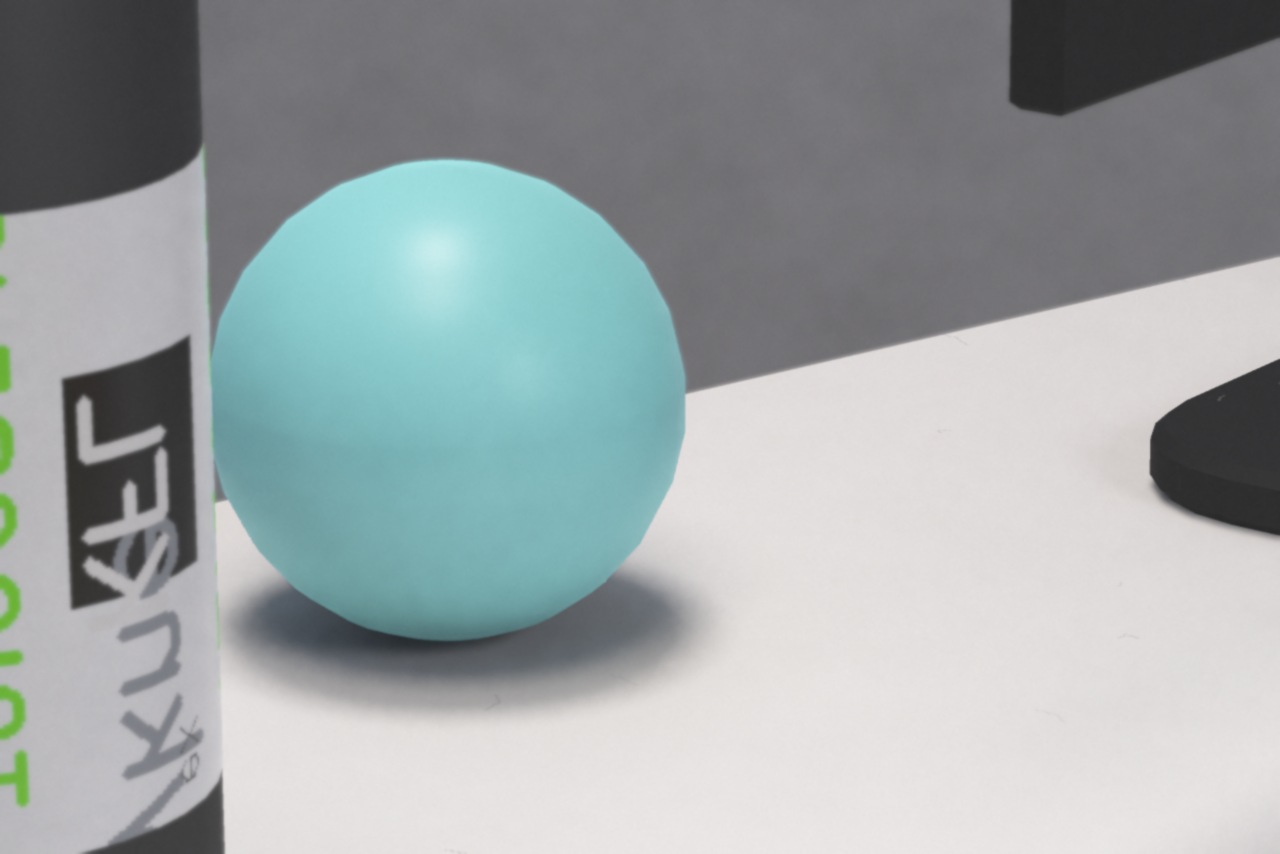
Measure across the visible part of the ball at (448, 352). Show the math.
Actual span ≈ 6.9 cm
Edges: (448, 160), (448, 640)
Apparent span = 640 − 160 = 480 px
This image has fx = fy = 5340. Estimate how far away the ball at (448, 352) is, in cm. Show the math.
Distance = focal length × actual span / apparent span = 5340 × 6.9 / 480 = 76.8 cm
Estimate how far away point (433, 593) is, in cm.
75.6
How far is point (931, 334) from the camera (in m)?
3.283
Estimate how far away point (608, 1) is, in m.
3.212
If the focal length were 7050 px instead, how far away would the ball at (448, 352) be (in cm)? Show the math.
Distance = focal length × actual span / apparent span = 7050 × 6.9 / 480 = 101.3 cm
